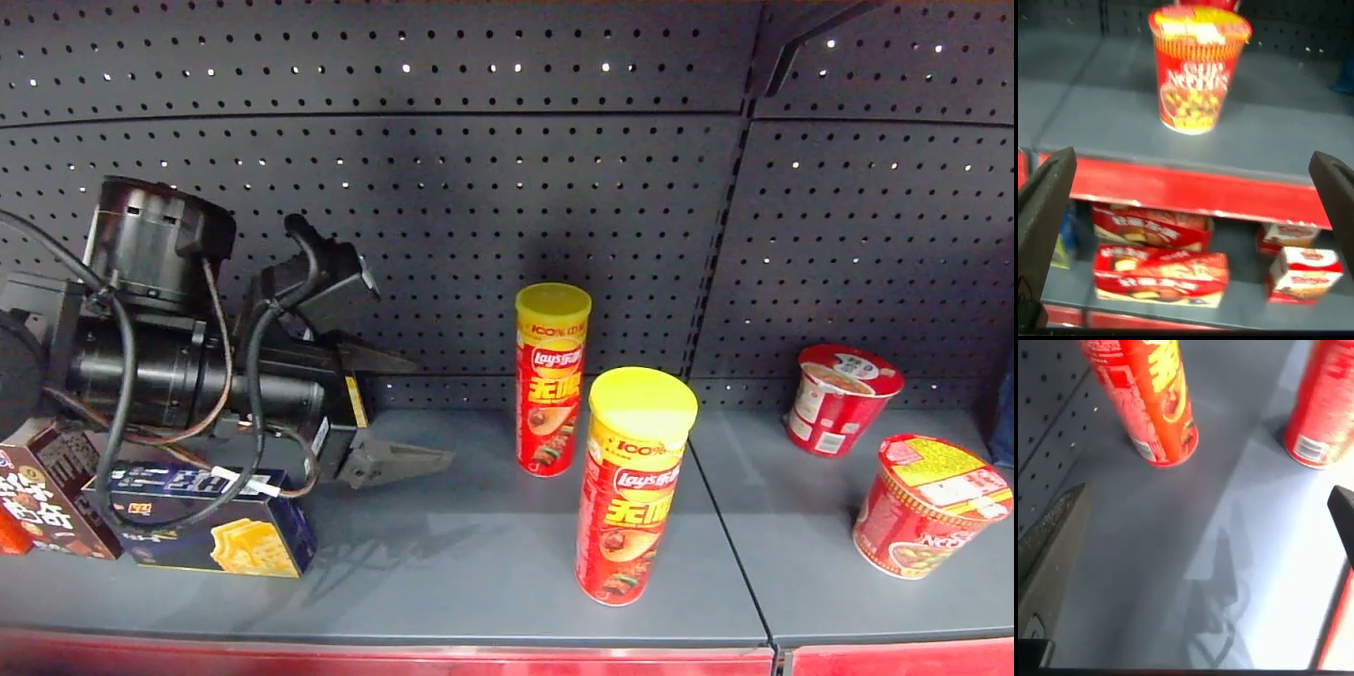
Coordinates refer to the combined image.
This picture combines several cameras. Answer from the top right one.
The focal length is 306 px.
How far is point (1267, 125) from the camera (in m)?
0.348
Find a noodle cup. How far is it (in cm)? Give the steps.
Position in the image: (1193, 70)
Edges: (1157, 71), (1237, 61)
Span in the image = √((1237 - 1157)² + (71 - 61)²) = 81 px
True span ≈ 7.5 cm
Depth = focal length · true span / span in the image = 306 · 7.5 / 81 = 28.3 cm
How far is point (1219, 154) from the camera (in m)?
0.305
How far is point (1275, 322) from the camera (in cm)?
57.1
